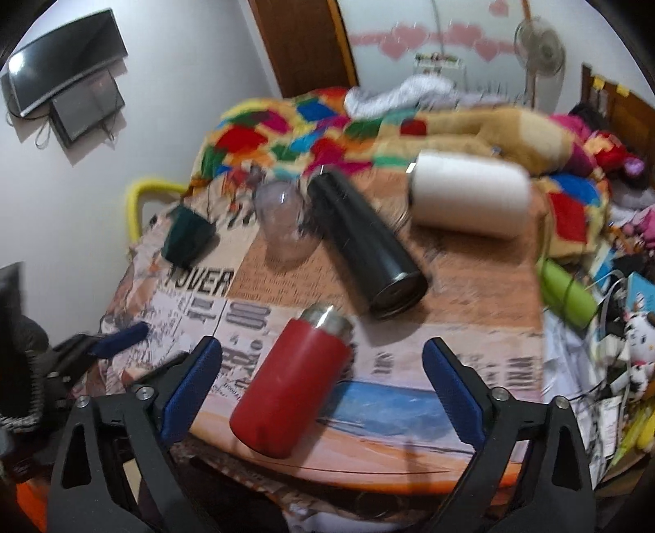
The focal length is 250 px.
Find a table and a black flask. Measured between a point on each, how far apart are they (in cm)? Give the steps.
Table: pixel (471, 287), depth ≈ 22.5 cm
Black flask: pixel (364, 242), depth ≈ 22.1 cm
Offset across the image ≈ 12.3 cm
Depth offset = 22.5 − 22.1 = 0.4 cm
Total distance = √(offset across the image² + depth offset²) = √(12.3² + 0.4²) = 12.3 cm
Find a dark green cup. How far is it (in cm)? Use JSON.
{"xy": [186, 238], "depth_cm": 34.4}
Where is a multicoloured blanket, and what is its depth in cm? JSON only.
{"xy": [328, 127], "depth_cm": 72.7}
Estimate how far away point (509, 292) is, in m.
0.207
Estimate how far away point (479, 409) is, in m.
0.061
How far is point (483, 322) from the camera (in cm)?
20.1
